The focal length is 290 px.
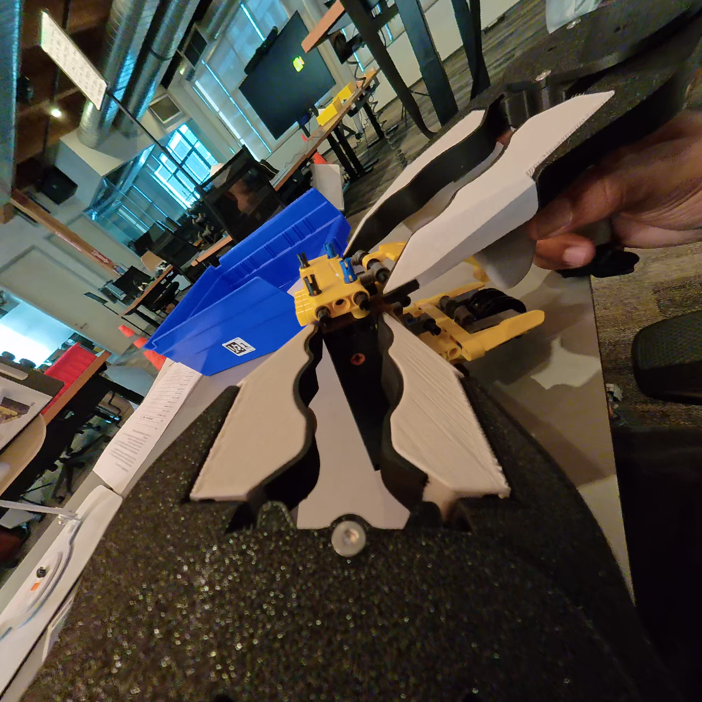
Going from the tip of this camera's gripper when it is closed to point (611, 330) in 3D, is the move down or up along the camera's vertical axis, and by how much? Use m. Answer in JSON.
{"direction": "up", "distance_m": 0.047}

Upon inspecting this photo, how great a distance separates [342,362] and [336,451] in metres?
0.121

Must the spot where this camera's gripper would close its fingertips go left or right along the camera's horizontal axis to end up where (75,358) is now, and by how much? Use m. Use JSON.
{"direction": "left", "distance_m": 1.297}

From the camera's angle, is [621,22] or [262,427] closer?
[262,427]

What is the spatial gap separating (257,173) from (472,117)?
210.8 cm

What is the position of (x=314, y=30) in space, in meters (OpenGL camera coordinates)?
(-0.136, 1.211, -1.113)

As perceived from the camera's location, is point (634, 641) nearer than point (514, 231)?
Yes

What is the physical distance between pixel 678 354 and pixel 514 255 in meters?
0.189

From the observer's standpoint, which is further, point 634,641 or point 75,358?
point 75,358

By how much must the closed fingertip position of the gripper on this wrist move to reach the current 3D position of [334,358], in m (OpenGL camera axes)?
(-0.008, -0.018, 0.017)

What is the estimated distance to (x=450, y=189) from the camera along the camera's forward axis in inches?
6.43

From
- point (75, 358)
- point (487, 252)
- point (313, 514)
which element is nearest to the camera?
point (487, 252)

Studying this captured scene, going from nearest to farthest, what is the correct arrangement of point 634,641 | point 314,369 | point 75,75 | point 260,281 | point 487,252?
1. point 634,641
2. point 314,369
3. point 487,252
4. point 260,281
5. point 75,75

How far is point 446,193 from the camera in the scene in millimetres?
165

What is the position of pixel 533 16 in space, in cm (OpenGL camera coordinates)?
(223.5, 409.1, -360.4)

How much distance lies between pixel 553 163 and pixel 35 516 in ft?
15.000

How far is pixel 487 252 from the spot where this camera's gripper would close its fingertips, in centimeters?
7.0

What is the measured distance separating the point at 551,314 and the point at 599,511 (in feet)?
0.387

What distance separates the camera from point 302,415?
0.267ft

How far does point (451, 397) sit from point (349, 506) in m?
0.143

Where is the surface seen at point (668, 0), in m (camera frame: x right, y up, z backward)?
(0.111, 0.123, -0.103)

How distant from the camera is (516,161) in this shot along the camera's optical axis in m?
0.109

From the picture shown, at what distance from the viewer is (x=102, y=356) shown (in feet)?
4.718

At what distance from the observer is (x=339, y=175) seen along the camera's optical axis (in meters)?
2.836

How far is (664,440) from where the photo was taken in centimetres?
23.3

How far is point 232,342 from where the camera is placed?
398mm

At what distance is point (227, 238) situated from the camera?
2045mm
